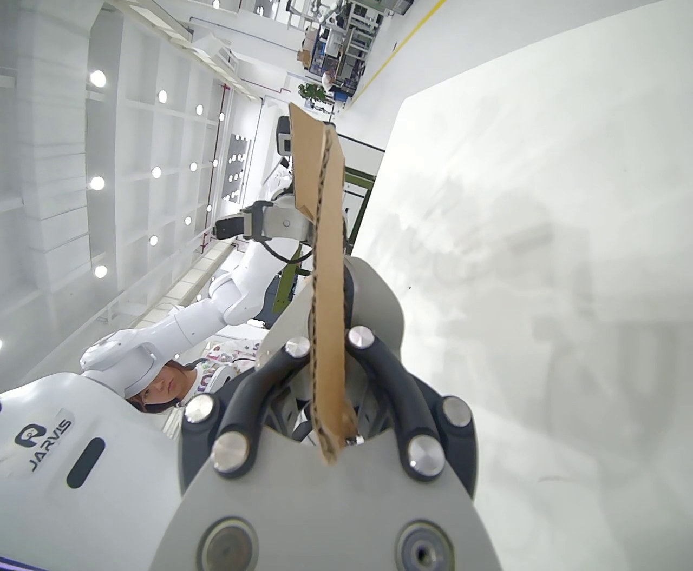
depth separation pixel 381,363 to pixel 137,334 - 452mm
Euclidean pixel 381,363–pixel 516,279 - 194mm
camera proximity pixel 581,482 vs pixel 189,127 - pixel 581,482
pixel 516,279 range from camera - 213mm
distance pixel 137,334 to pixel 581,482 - 701mm
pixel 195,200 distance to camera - 5828mm
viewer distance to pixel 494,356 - 219mm
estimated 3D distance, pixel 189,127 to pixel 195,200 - 1556mm
